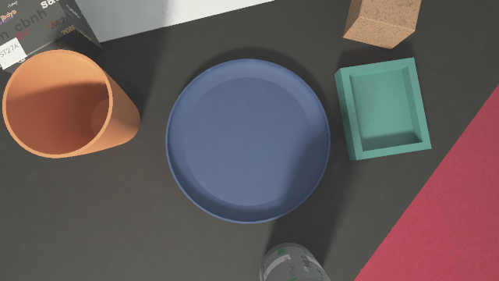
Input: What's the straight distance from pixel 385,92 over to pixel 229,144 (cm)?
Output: 18.3 cm
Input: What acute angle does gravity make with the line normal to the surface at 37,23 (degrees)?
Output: 0 deg
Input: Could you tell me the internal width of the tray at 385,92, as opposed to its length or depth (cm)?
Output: 6.5 cm
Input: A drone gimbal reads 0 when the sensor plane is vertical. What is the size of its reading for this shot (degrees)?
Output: 86 deg
